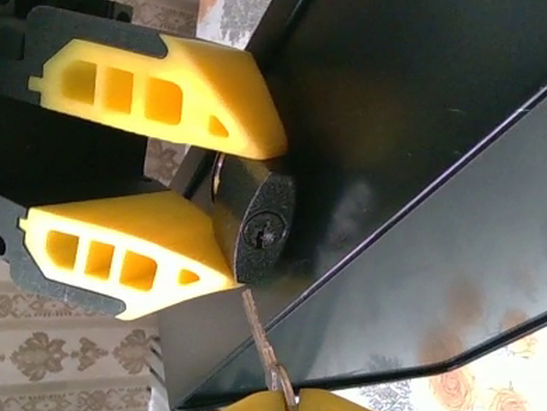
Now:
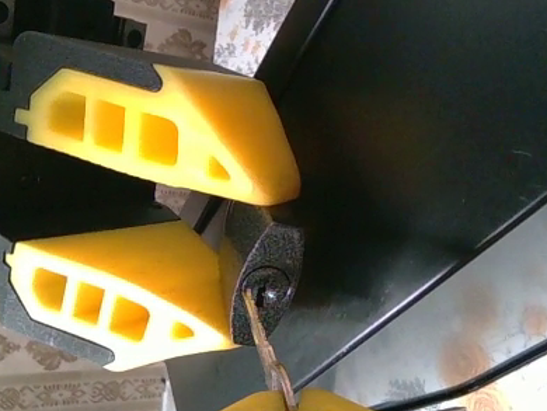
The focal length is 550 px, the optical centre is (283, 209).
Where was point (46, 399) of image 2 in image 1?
[32, 409]
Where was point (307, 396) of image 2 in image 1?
on the gripper
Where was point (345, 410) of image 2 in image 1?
on the gripper
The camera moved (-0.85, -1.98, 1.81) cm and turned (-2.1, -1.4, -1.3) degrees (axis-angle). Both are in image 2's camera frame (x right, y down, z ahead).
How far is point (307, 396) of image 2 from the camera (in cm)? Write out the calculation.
In image 1: it moves with the camera, so can't triangulate
Estimated depth ≈ 8.8 cm
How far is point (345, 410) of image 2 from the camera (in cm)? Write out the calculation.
In image 1: it moves with the camera, so can't triangulate
Estimated depth ≈ 8.2 cm
